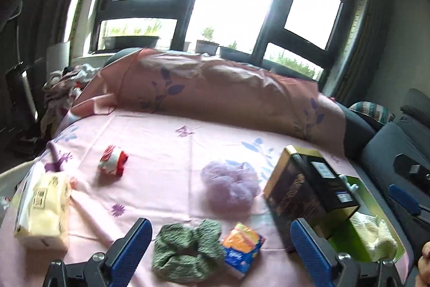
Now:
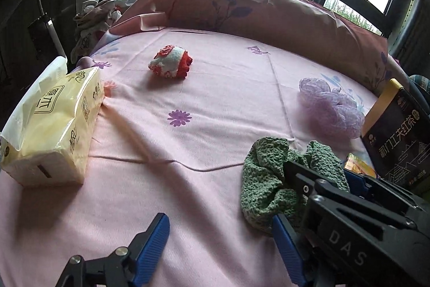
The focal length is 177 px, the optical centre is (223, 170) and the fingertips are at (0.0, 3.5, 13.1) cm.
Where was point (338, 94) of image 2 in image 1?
[237, 172]
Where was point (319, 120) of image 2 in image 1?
[214, 200]
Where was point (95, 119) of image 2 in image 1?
[68, 208]
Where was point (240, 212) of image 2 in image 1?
[152, 268]
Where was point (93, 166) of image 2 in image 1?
[72, 241]
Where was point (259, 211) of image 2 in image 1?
[159, 268]
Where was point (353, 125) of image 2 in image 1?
[244, 199]
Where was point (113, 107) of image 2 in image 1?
[77, 201]
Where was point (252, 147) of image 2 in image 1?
[160, 230]
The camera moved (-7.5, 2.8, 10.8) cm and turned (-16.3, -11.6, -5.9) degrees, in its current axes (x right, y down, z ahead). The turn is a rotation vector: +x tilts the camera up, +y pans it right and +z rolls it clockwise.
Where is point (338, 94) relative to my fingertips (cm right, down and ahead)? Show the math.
In image 1: (237, 172)
Lens distortion: too large to triangulate
Depth by eye ≈ 20.5 cm
Right of the camera ≈ 17.3 cm
Down from the camera ≈ -11.4 cm
Offset = (right, down, depth) − fingertips = (17.3, -11.4, 20.5) − (0.0, 3.5, 13.1) = (17.3, -14.9, 7.4) cm
If I closed now, would that point be between the fingertips? no
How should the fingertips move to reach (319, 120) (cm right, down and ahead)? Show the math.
In image 1: (214, 200)
Lens distortion: too large to triangulate
Depth by eye ≈ 19.1 cm
Right of the camera ≈ 12.1 cm
Down from the camera ≈ -6.3 cm
Offset = (right, down, depth) − fingertips = (12.1, -6.3, 19.1) − (0.0, 3.5, 13.1) = (12.1, -9.8, 6.0) cm
If I closed now, would that point be between the fingertips? no
